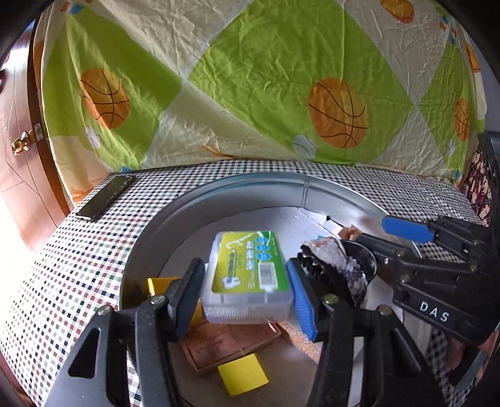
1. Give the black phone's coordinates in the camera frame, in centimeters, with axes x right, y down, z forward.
(-29.5, -1.1, 29.1)
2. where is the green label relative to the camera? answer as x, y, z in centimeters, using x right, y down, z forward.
(0.3, 2.6, 10.5)
